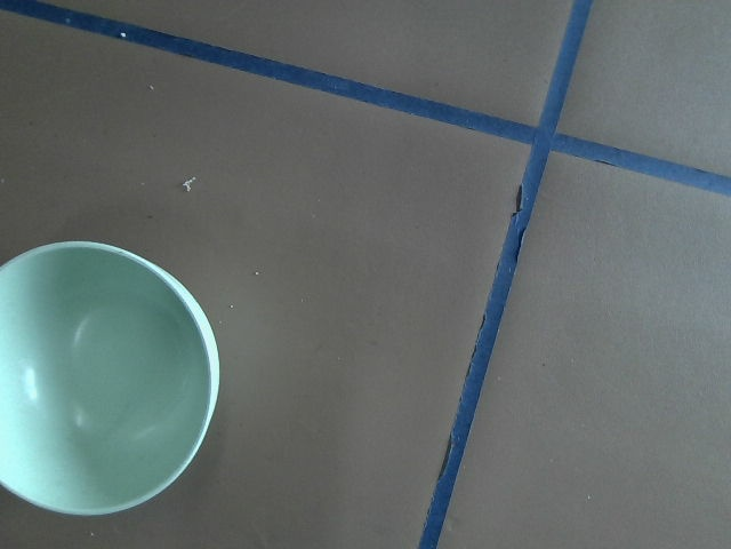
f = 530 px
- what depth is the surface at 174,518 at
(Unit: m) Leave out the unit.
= 0.317
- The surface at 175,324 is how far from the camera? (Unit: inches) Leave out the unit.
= 11.7
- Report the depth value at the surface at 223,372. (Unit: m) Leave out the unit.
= 0.313
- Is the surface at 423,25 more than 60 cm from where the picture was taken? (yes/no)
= no
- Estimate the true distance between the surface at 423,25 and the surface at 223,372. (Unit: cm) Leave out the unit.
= 23.0
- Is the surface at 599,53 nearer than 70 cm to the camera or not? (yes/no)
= yes
